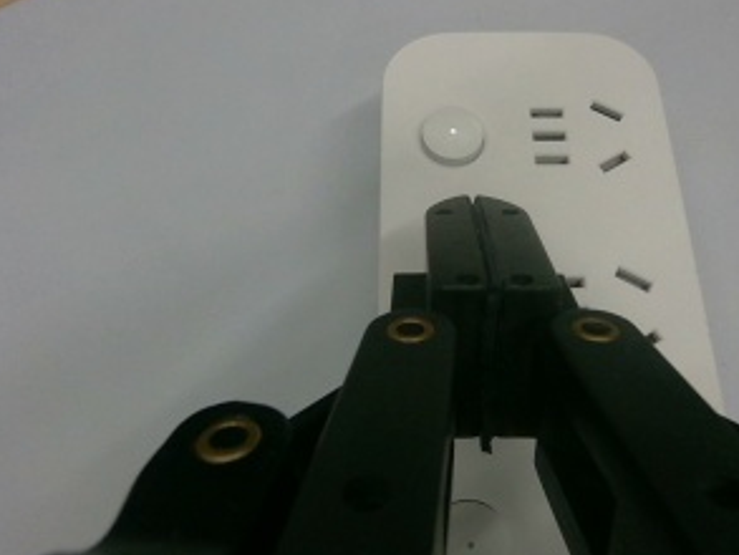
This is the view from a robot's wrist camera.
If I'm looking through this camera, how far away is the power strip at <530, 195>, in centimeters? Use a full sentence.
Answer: From the viewpoint of this photo, the power strip at <530, 195> is 12cm away.
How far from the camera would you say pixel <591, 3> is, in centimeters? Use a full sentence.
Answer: Pixel <591, 3> sits 18cm from the camera.
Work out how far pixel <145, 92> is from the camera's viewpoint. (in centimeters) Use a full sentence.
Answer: Along the camera's viewing axis, pixel <145, 92> is 18cm out.
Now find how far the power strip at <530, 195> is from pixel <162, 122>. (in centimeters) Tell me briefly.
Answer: Straight-line distance, pixel <162, 122> to the power strip at <530, 195>: 11cm.
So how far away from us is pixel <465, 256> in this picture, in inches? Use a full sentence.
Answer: Pixel <465, 256> sits 3in from the camera.
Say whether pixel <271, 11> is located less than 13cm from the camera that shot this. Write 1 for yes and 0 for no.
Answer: 0
